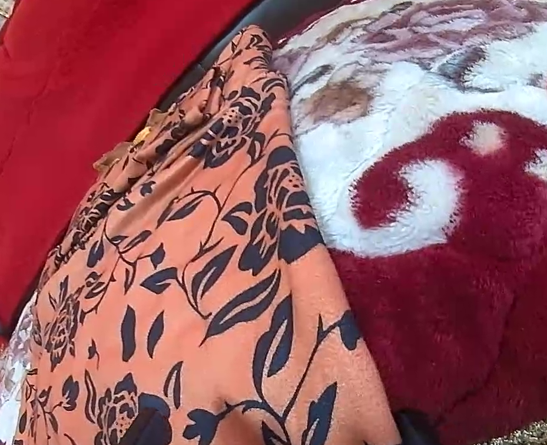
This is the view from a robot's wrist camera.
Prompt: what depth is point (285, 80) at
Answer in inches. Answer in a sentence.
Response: The depth is 10.4 in.

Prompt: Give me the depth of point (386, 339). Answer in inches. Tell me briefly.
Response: Around 4.7 in.

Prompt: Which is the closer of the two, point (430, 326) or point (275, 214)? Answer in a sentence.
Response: Pretty sure it's point (430, 326).

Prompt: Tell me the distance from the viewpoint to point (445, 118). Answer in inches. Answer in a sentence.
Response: That's 5.8 in.

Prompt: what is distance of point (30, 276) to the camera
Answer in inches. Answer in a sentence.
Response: I'd estimate 27.8 in.

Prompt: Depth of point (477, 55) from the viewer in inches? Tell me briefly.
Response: Depth: 6.3 in.

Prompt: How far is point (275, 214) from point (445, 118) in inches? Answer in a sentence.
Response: I get 3.6 in.

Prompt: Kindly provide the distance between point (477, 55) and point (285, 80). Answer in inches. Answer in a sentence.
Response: I'd say 5.6 in.

